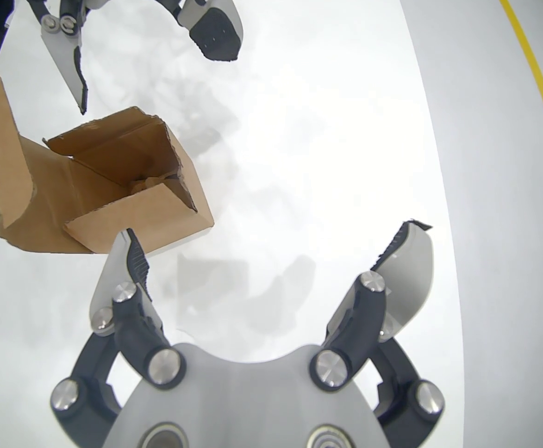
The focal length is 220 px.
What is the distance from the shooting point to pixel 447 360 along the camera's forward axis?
0.784 feet

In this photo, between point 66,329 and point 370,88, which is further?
point 370,88

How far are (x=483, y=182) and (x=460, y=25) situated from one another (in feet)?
0.793

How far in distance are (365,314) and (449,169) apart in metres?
0.286

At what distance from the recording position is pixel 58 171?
0.447 ft

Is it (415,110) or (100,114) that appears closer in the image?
(100,114)

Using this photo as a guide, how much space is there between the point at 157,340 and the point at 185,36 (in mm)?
351

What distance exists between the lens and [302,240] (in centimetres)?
24.4

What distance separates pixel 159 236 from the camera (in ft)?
0.623

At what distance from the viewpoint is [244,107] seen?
0.850 ft

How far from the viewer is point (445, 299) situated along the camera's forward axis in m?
0.247

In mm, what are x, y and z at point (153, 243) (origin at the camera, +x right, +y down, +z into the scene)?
(-111, 18, 200)

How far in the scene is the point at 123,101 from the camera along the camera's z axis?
0.248 m

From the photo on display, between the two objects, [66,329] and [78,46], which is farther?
[66,329]

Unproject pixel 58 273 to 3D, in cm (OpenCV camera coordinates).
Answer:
(-22.8, 5.3, 21.8)

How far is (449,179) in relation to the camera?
267mm

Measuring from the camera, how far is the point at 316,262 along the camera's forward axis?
0.795 feet

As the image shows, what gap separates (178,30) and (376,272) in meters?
0.364

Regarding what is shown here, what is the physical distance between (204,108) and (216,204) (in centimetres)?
11.9

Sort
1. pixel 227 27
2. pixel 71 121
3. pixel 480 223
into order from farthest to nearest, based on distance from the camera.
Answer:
1. pixel 480 223
2. pixel 71 121
3. pixel 227 27

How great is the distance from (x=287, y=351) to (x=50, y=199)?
23.3 cm

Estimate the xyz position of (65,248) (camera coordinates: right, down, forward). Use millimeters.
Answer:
(-128, 16, 127)

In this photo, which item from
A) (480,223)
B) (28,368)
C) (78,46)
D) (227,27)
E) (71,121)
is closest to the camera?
(78,46)
